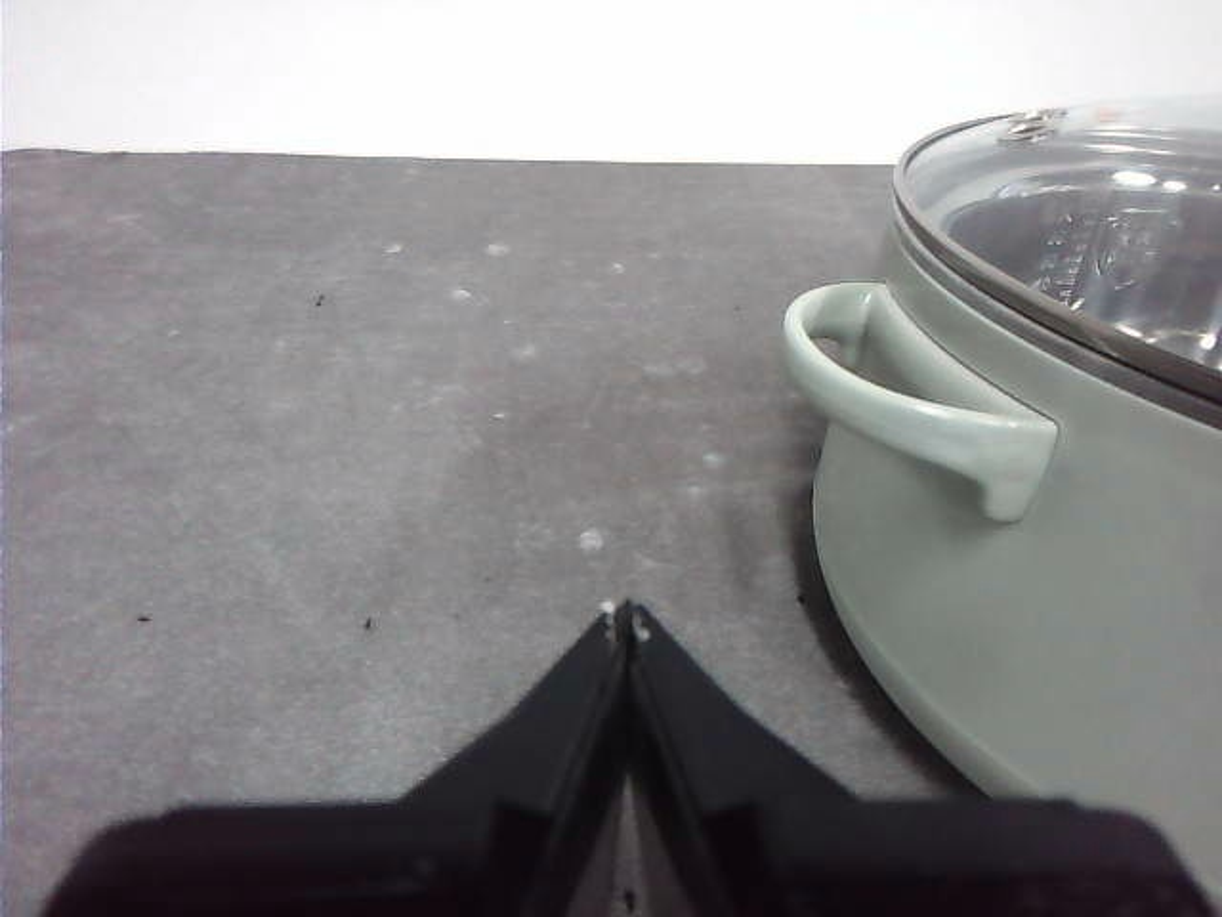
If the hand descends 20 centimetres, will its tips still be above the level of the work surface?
no
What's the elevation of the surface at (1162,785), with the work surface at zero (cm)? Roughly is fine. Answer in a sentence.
Measured up from the work surface, the surface at (1162,785) is at 6 centimetres.
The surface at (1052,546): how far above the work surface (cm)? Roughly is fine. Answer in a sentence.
The surface at (1052,546) is 10 centimetres above the work surface.
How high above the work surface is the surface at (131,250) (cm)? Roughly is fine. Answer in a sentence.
Measured up from the work surface, the surface at (131,250) is at 0 centimetres.
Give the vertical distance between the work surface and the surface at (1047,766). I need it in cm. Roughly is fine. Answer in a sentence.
The surface at (1047,766) is 5 centimetres above the work surface.
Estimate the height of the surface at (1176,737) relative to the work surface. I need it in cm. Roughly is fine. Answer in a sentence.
Measured up from the work surface, the surface at (1176,737) is at 7 centimetres.
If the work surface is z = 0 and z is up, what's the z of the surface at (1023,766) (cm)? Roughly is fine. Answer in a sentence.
The surface at (1023,766) is 4 centimetres above the work surface.
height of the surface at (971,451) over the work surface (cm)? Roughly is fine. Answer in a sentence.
Measured up from the work surface, the surface at (971,451) is at 12 centimetres.
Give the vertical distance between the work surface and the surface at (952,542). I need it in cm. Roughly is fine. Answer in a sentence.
Relative to the work surface, the height of the surface at (952,542) is 8 centimetres.
